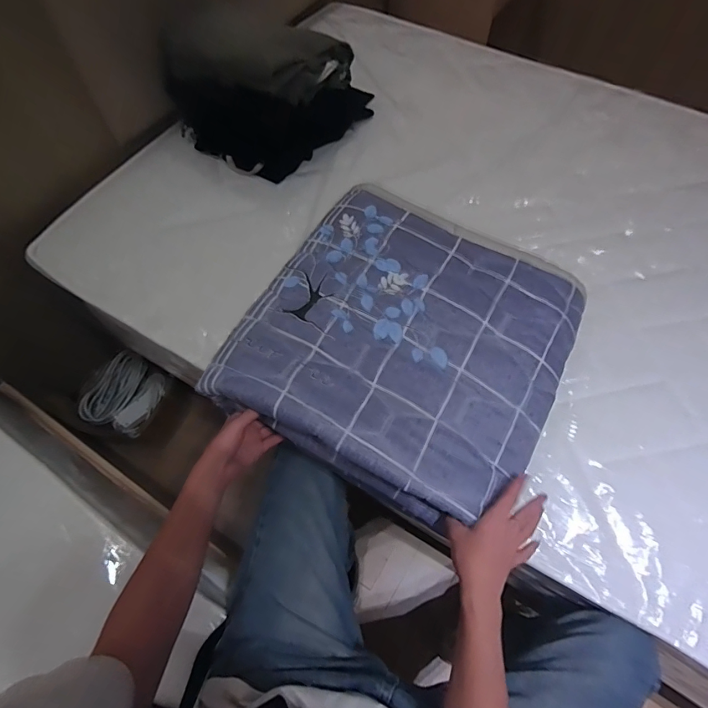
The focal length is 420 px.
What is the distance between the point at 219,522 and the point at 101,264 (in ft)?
2.050

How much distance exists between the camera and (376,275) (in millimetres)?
637

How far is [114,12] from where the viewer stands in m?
0.998

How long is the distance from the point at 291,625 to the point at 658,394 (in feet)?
2.123

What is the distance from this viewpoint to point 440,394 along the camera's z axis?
1.842 feet

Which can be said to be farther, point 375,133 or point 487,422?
point 375,133

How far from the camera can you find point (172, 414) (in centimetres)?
115.1

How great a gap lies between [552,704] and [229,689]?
375 millimetres

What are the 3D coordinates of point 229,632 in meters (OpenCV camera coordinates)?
(-0.155, 0.349, 0.506)

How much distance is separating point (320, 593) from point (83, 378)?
104.1 centimetres

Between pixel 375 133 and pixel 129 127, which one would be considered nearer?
pixel 375 133

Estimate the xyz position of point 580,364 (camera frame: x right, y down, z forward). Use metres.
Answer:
(0.395, 0.019, 0.737)

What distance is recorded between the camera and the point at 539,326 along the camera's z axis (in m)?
0.618

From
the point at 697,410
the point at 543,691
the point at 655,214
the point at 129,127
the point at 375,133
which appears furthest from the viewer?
the point at 129,127

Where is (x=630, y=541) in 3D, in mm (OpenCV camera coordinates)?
(394, 267, 591)

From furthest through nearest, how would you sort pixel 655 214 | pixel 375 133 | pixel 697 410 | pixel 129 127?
pixel 129 127
pixel 375 133
pixel 655 214
pixel 697 410

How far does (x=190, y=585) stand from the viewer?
45.2 centimetres

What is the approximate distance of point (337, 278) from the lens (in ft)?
2.090

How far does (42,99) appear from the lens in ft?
3.020

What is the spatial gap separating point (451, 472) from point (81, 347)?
3.721ft

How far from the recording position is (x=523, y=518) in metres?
0.519

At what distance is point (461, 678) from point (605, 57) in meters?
1.960
